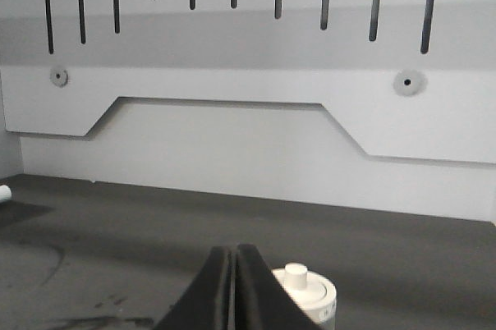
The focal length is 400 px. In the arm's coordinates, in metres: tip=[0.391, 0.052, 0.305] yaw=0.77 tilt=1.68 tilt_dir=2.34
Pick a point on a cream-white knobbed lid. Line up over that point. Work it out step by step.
Cream-white knobbed lid: pixel (310, 290)
Where the gripper would land: below the image
Offset right in the image ≈ 0.080 m
Offset up in the image ≈ 0.244 m
Image right, in the arm's axes = (cos(yaw), sin(yaw)) = (cos(0.77), sin(0.77)) = (0.718, 0.696)
Image up, in the arm's axes = (-sin(yaw), cos(yaw)) = (-0.696, 0.718)
Move = offset right × image right + offset up × image up = 0.080 × (0.718, 0.696) + 0.244 × (-0.696, 0.718) = (-0.112, 0.231) m
Target = tip + move = (0.391, 0.052) + (-0.112, 0.231) = (0.279, 0.283) m
Distance to move = √((-0.112)² + 0.231²) = 0.257 m
Lined up before the move (within 0.02 m)? 0.257 ≥ 0.02, so no
